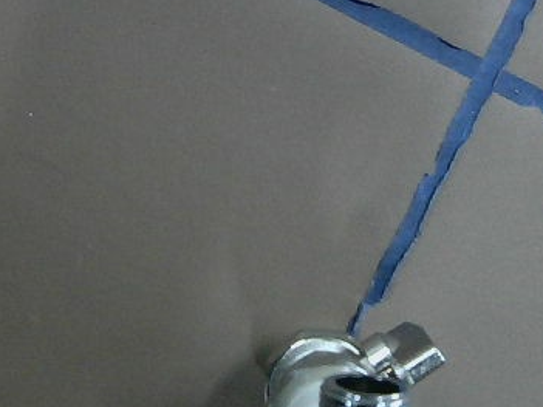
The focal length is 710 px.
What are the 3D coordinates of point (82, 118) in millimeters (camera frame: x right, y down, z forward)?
(-76, -34, 288)

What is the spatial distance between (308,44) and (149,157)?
0.079 metres

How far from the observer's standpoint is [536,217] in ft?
0.943

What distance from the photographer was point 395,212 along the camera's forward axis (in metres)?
0.288

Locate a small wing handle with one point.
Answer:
(413, 352)

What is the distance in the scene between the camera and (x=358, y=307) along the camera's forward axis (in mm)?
289

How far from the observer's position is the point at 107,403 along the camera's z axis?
0.953 feet

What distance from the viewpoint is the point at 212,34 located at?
0.940 ft

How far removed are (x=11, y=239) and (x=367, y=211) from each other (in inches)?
5.60

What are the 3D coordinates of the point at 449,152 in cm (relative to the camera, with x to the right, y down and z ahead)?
(7.2, -2.1, 28.7)

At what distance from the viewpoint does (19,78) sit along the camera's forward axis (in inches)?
11.33

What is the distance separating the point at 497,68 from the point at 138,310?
175 millimetres

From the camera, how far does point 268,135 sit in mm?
287

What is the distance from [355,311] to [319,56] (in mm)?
104

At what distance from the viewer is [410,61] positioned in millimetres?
286
